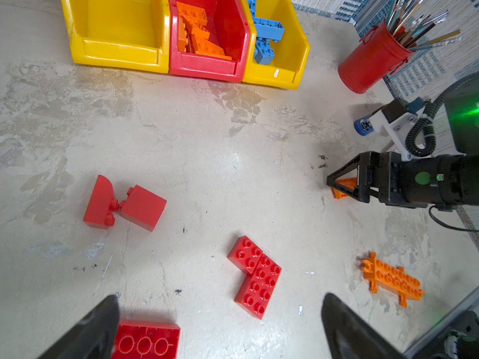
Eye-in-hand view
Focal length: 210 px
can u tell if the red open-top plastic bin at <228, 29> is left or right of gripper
right

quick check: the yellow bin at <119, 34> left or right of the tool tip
left

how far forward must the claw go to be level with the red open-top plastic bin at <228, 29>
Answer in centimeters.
37.6

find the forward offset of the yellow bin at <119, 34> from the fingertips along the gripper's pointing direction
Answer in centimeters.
33.6

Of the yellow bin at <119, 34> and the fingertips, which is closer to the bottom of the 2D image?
the fingertips

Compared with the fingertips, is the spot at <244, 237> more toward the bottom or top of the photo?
top

